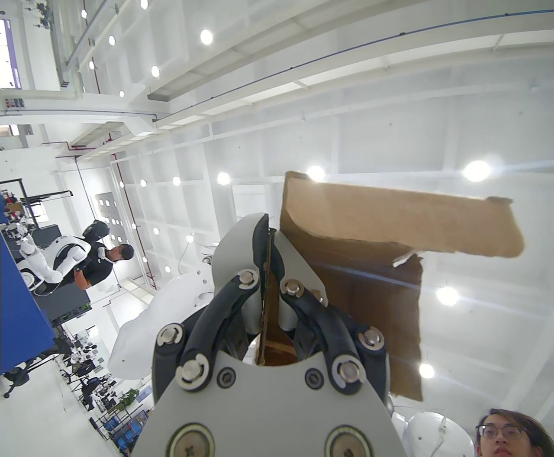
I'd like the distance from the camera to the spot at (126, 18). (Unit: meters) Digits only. 4.56
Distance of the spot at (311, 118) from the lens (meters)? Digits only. 4.61
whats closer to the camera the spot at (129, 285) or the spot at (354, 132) spot at (354, 132)
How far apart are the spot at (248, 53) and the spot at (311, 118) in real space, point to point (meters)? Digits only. 1.96
